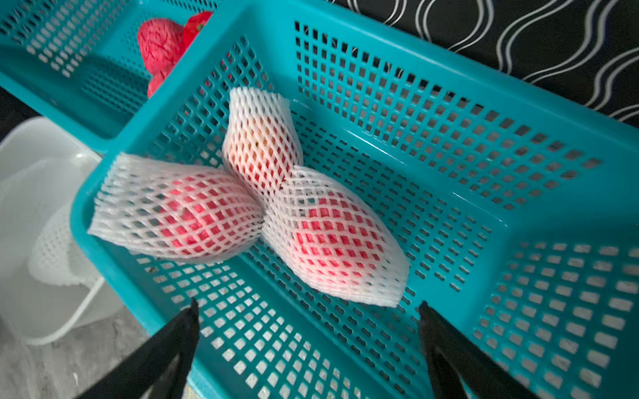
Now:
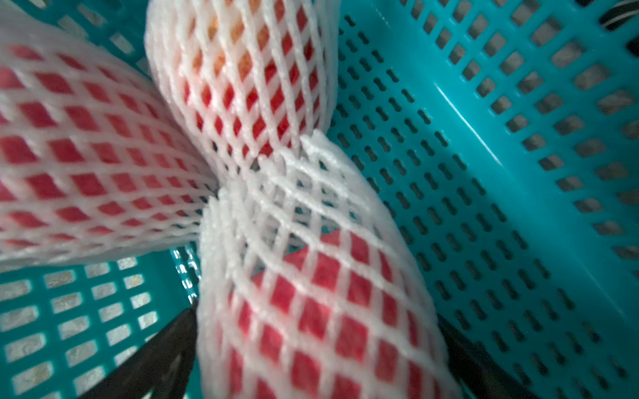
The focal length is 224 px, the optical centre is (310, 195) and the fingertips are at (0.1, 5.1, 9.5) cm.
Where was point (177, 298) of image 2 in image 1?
[256, 279]
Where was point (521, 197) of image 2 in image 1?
[396, 161]
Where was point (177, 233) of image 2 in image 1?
[253, 235]
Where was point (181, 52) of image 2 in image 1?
[241, 156]
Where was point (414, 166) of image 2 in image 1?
[347, 165]
